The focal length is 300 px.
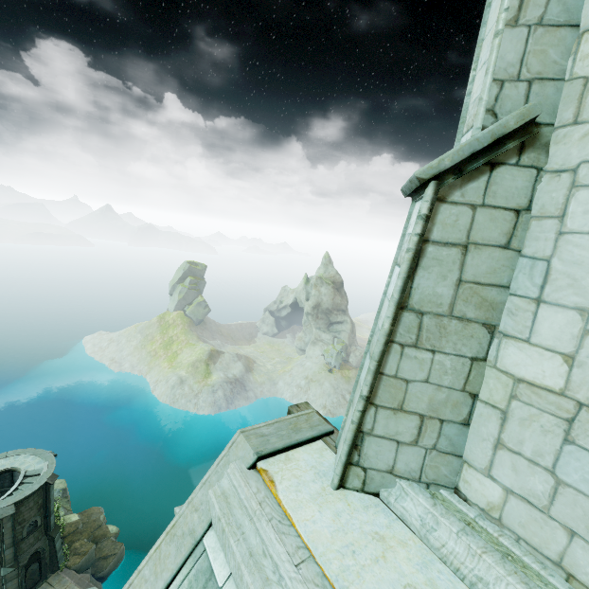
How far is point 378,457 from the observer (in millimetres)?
3355

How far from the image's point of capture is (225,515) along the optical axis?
3.37m

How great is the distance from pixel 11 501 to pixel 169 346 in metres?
54.7

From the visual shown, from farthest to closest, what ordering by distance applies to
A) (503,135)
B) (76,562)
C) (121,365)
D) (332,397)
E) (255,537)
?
(121,365) > (332,397) > (76,562) > (255,537) > (503,135)

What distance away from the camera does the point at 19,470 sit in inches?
1051

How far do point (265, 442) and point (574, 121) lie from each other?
14.8 feet

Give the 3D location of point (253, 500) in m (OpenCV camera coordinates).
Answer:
(-0.45, 2.23, 3.30)

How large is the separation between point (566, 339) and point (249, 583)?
349 cm

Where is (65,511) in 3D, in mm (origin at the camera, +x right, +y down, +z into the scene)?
(-25756, 24474, 34277)

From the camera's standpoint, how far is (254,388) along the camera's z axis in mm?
71514

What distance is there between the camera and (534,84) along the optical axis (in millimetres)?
2511

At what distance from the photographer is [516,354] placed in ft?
9.08

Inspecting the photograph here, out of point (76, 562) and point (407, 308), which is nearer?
point (407, 308)

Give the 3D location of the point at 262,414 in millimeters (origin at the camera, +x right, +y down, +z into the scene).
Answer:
(-6914, 26090, 66164)

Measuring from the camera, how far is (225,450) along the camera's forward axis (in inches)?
161

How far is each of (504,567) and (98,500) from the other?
62397 millimetres

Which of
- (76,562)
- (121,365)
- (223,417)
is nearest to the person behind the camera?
(76,562)

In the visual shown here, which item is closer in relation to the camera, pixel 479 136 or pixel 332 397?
pixel 479 136

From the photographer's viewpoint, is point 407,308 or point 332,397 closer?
point 407,308

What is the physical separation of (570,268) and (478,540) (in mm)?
2514

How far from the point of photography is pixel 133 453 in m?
55.7

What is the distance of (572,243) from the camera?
2447mm

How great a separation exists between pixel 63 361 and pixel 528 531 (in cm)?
9699
